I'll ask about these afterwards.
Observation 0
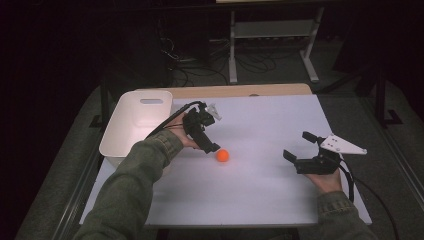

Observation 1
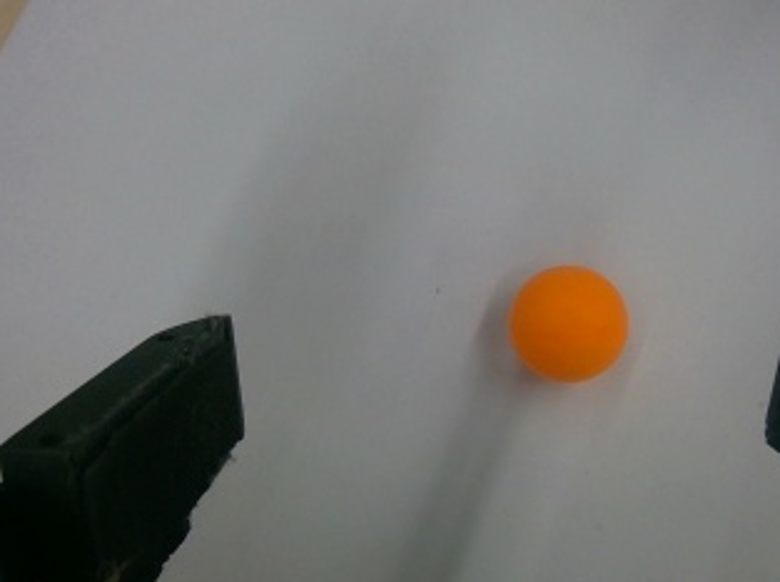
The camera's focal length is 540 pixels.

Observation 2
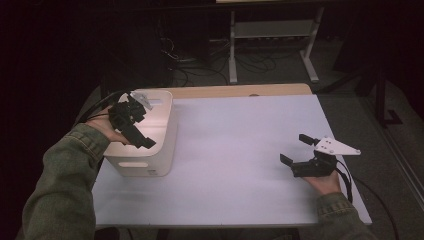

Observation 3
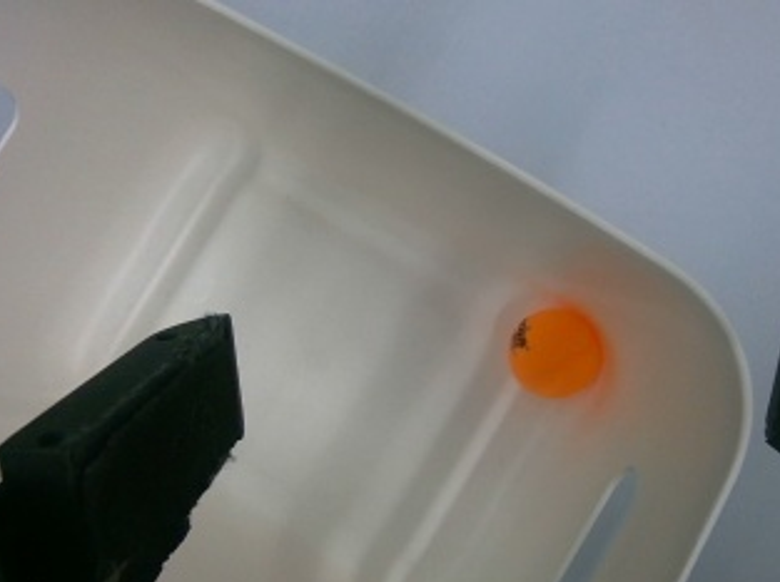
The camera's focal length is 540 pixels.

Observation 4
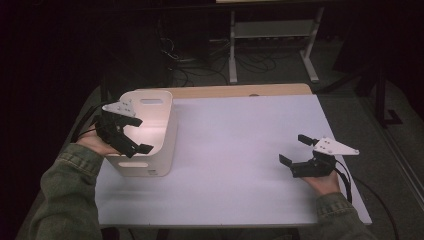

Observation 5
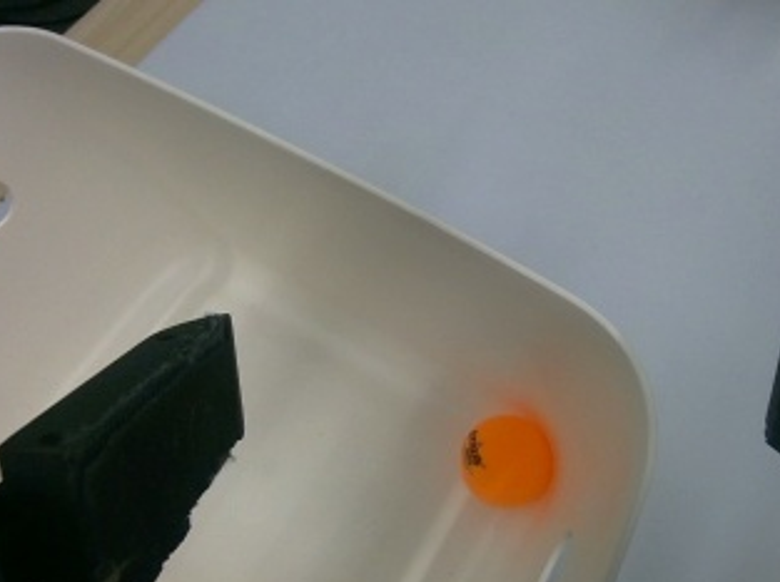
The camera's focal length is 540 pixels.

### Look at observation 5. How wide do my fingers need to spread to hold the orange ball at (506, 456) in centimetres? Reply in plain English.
It measures about 4.3 cm.

